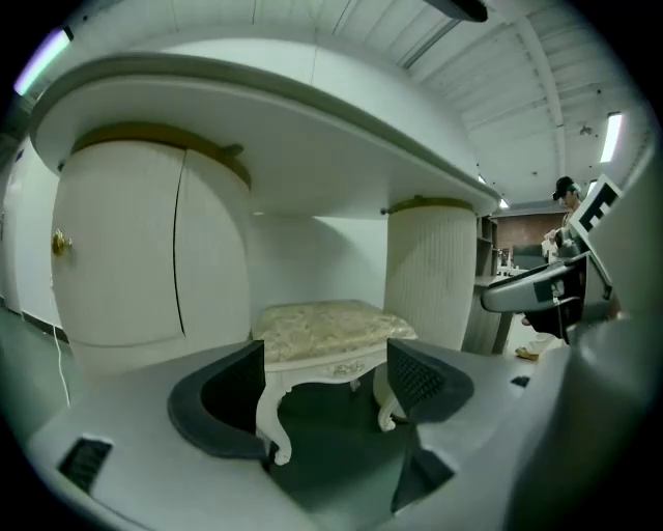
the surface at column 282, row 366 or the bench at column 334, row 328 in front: The surface at column 282, row 366.
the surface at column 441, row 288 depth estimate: 34 cm.
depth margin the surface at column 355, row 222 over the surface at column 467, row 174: 51 cm.
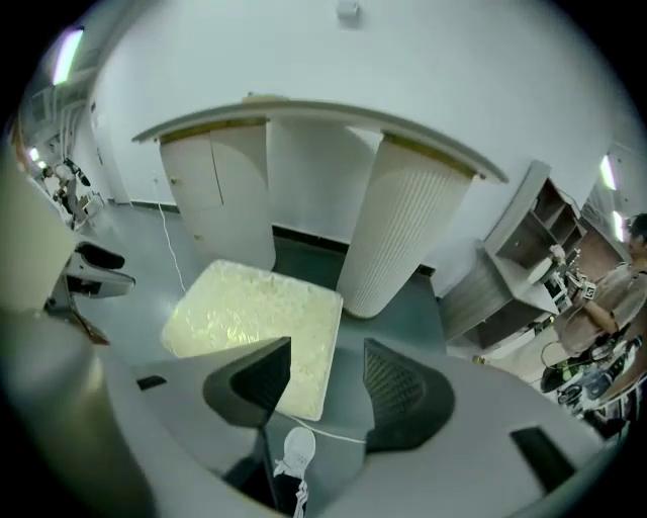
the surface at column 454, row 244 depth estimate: 80 cm.
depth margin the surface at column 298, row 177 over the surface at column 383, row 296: 20 cm.
